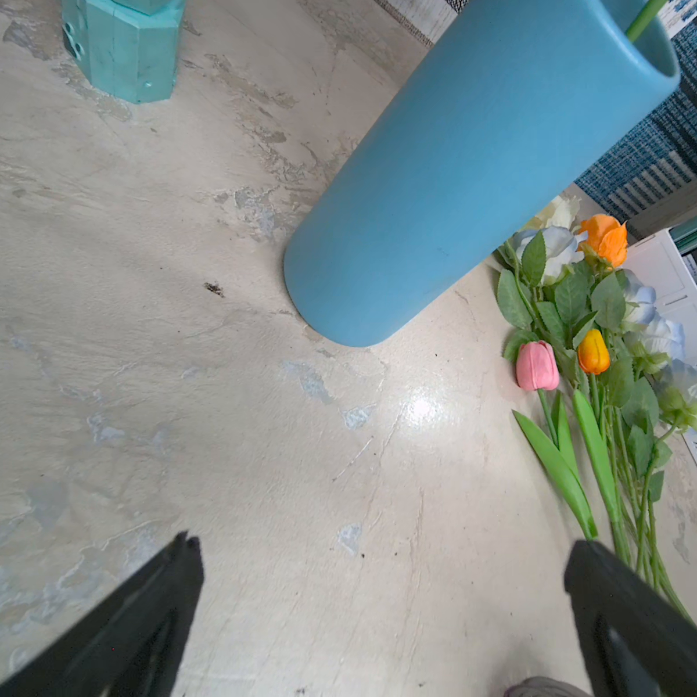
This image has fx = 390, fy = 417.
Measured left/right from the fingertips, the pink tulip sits thirteen centimetres to the right.
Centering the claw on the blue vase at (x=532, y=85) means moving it five centimetres to the right and ten centimetres up.
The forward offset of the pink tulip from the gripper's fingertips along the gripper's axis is twenty-four centimetres.
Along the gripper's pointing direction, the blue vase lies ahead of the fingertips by nine centimetres.
